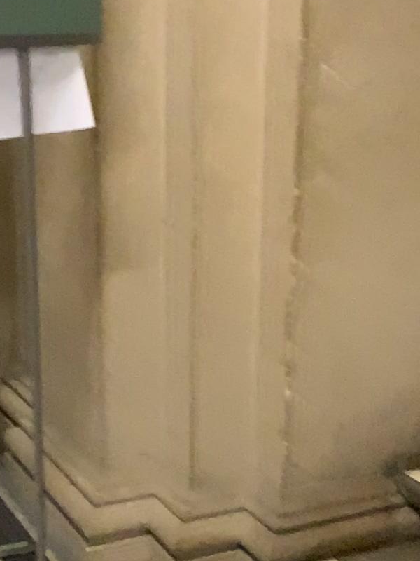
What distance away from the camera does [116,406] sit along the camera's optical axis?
9.55 feet

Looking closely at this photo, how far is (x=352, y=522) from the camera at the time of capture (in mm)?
2891

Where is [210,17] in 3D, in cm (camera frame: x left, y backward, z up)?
(0, -267, 61)

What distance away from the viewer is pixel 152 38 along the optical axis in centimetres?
267

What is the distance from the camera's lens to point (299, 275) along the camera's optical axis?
2.72 m

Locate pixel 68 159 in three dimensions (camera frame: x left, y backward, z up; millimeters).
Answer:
(344, -2748, 293)

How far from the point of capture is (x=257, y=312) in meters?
2.84

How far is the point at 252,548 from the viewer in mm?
2837

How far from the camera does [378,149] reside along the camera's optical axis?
8.94ft

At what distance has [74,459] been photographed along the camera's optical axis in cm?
297

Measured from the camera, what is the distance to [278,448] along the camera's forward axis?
289 cm
